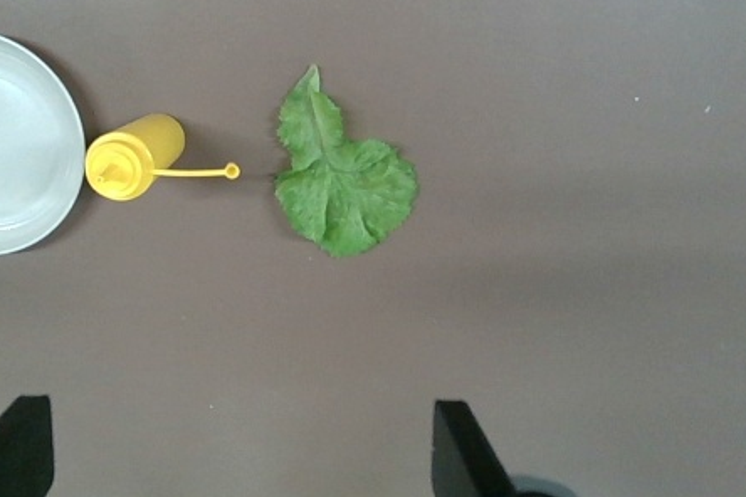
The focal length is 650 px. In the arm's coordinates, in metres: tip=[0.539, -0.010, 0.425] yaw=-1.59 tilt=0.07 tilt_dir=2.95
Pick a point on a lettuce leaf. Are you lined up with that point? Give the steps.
Lettuce leaf: at (345, 192)
Spot straight below the gripper: (280, 157)
Error right in the picture ≈ 0.058 m
Error up in the picture ≈ -0.030 m
Picture right, in the arm's axes = (cos(yaw), sin(yaw)) = (cos(-1.59), sin(-1.59)) = (-0.019, -1.000)
Picture up, in the arm's axes = (-sin(yaw), cos(yaw)) = (1.000, -0.019)
Move = error right · picture right + error up · picture up = 0.058 · (-0.019, -1.000) + (-0.030) · (1.000, -0.019) = (-0.031, -0.057) m
Goal = tip + move = (0.539, -0.010) + (-0.031, -0.057) = (0.508, -0.067) m
Length of the move = √((-0.031)² + (-0.057)²) = 0.065 m
Lined up (within 0.02 m)? 0.065 ≥ 0.02, so no
